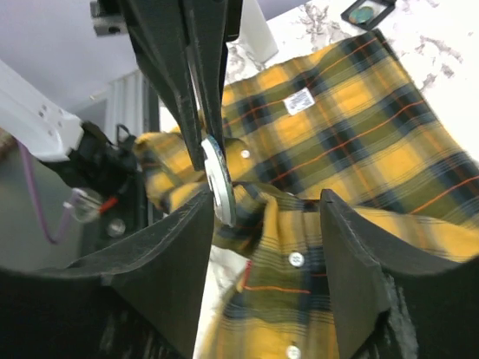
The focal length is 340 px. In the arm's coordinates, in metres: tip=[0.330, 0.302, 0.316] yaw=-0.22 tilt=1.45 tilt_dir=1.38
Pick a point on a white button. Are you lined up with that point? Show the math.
White button: at (296, 258)
Spot straight below the gripper: (352, 304)
Gap right in the picture ≈ -0.034 m
Gap up in the picture ≈ 0.023 m
Picture right, in the arm's axes = (cos(yaw), sin(yaw)) = (cos(-0.22), sin(-0.22)) = (0.976, -0.218)
Picture up, in the arm's axes = (-sin(yaw), cos(yaw)) = (0.218, 0.976)
Move = gap right × picture right + gap up × picture up = -0.034 × (0.976, -0.218) + 0.023 × (0.218, 0.976) = (-0.028, 0.030) m
Target = tip + move = (0.330, 0.302) + (-0.028, 0.030) = (0.302, 0.332) m
Length of the move = √((-0.028)² + 0.030²) = 0.041 m
Lined up (within 0.02 m)? 0.041 ≥ 0.02, so no
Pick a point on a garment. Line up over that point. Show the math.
Garment: at (370, 142)
Spot straight below the gripper: (352, 304)
Gap right in the picture ≈ 0.053 m
Gap up in the picture ≈ 0.203 m
Picture right, in the arm's axes = (cos(yaw), sin(yaw)) = (cos(-0.22), sin(-0.22)) = (0.976, -0.218)
Picture up, in the arm's axes = (-sin(yaw), cos(yaw)) = (0.218, 0.976)
Move = gap right × picture right + gap up × picture up = 0.053 × (0.976, -0.218) + 0.203 × (0.218, 0.976) = (0.096, 0.187) m
Target = tip + move = (0.330, 0.302) + (0.096, 0.187) = (0.426, 0.489) m
Length of the move = √(0.096² + 0.187²) = 0.210 m
Lined up before moving (within 0.02 m)? 0.210 ≥ 0.02, so no
